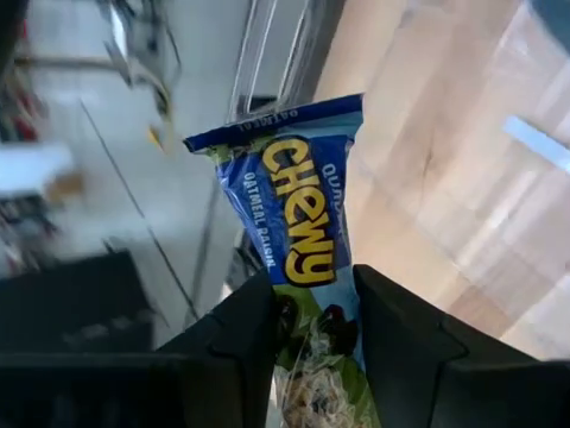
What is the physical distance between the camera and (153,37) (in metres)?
2.766

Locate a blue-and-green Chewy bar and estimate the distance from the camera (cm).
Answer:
[298, 226], 8.3 cm

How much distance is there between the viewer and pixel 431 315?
0.241 ft

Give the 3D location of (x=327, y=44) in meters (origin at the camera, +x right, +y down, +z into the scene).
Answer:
(0.033, -0.133, 0.303)

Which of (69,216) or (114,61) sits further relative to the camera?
(69,216)

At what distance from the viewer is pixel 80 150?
3.867 m

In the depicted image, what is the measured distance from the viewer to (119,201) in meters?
4.000

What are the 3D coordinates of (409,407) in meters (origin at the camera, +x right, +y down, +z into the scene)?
(0.022, 0.035, 0.069)

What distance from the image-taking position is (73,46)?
2920 mm

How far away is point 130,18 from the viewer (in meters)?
2.825

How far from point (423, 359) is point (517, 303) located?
201 mm

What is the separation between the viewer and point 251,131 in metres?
0.082

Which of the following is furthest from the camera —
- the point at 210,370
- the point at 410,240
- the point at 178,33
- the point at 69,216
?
the point at 69,216

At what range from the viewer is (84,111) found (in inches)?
145.03

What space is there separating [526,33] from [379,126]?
0.104m

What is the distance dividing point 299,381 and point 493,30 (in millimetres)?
209

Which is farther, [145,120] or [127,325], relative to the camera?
[127,325]

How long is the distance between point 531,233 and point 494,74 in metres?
0.090
